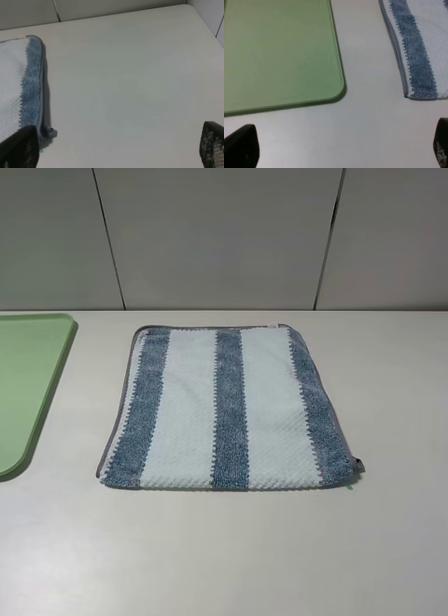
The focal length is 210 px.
side-to-side offset of the tray at (276, 52) from fingertips
Use a full sentence.

The arm's lateral step to align the jaws with the tray at (276, 52) is 5.1 inches to the left.

Estimate the camera's range to the tray at (276, 52). Use a full sentence.

The z-distance from the camera to the tray at (276, 52) is 17.6 inches.

